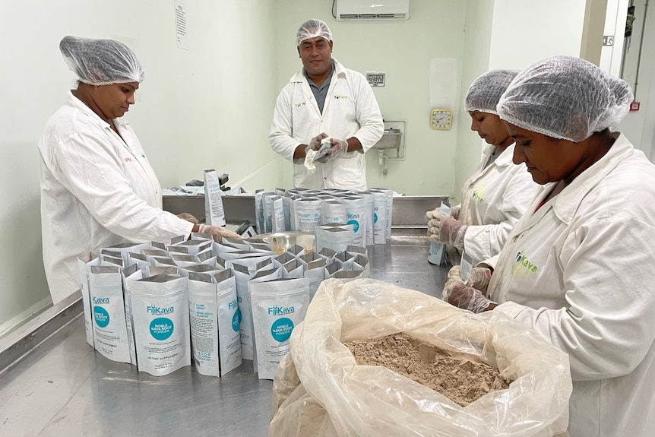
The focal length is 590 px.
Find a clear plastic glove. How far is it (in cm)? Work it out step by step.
Position in the image: (464, 296)
Edge pixels: (445, 285), (486, 308)
Apparent span = sqrt((486 - 445)^2 + (308 - 285)^2) = 47 px
Real span: about 11.4 cm
Depth = focal length * real span / apparent span = 590 * 11.4 / 47 = 143.1 cm
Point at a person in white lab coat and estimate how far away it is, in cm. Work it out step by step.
Position in the image: (99, 169)
Edge pixels: (79, 287), (99, 41)
Apparent span = sqrt((99 - 79)^2 + (287 - 41)^2) = 247 px
Real span: about 75.4 cm
Depth = focal length * real span / apparent span = 590 * 75.4 / 247 = 180.1 cm
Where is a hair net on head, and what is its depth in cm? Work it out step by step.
Position in the image: (564, 99)
Edge pixels: (501, 99), (633, 97)
Apparent span = sqrt((633 - 501)^2 + (99 - 97)^2) = 132 px
Real span: about 27.1 cm
Depth = focal length * real span / apparent span = 590 * 27.1 / 132 = 121.1 cm
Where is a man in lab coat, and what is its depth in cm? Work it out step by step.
Position in the image: (324, 116)
Edge pixels: (312, 19), (333, 188)
Apparent span = sqrt((333 - 312)^2 + (188 - 19)^2) = 170 px
Real span: about 85.6 cm
Depth = focal length * real span / apparent span = 590 * 85.6 / 170 = 297.1 cm
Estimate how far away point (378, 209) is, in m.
2.119
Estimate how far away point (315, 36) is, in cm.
277.6
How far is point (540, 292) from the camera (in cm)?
126.2
